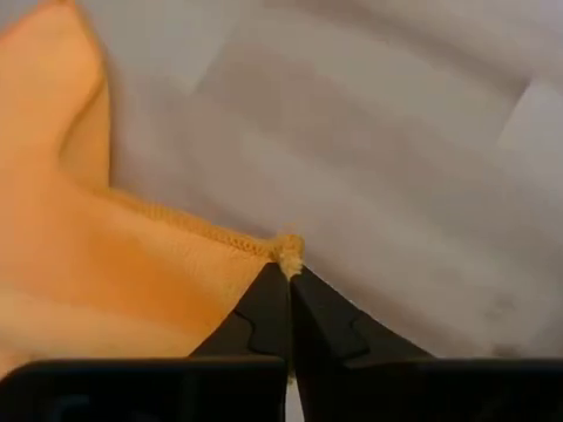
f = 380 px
Question: Give the depth of point (476,178) relative to the camera.
Answer: It's 0.20m away.

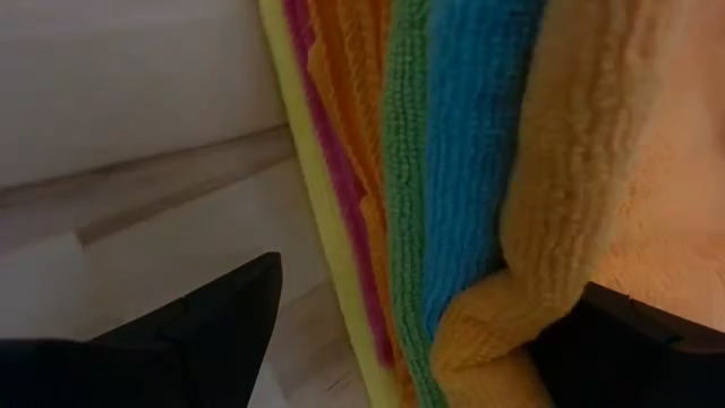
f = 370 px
Question: Give the depth of point (417,34) relative to the camera.
Answer: It's 0.07m away.

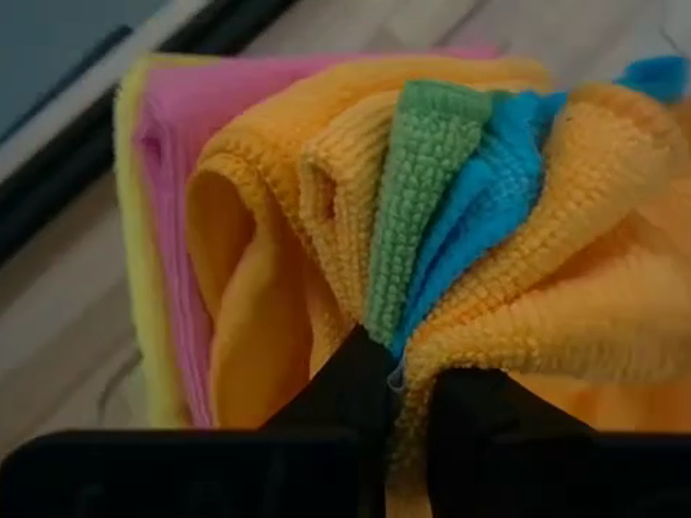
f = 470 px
Question: Give the depth of point (269,219) relative to the camera.
Answer: It's 0.10m away.

